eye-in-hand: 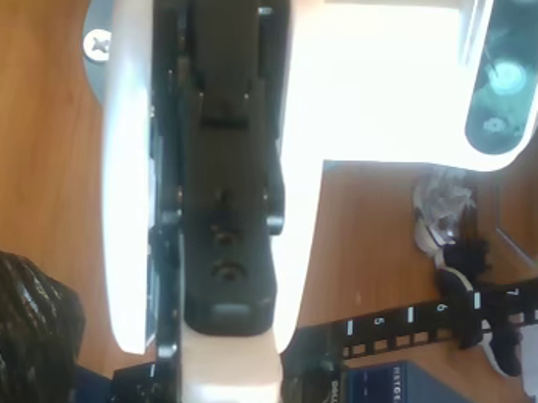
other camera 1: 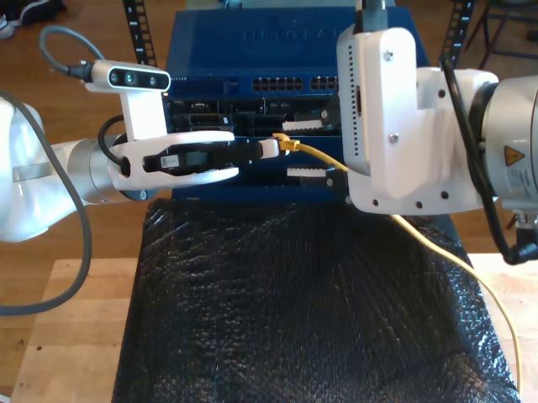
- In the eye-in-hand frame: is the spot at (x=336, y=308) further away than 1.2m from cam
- Yes.
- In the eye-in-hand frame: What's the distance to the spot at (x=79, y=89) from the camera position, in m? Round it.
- Roughly 2.1m.
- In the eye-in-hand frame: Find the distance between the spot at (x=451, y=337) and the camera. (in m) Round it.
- Roughly 0.6m.
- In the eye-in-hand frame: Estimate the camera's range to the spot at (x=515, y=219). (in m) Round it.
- Roughly 3.1m.
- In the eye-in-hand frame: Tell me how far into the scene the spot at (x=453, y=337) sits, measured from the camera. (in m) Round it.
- Roughly 0.6m.
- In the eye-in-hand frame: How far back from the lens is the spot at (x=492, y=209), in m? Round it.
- Roughly 3.1m.
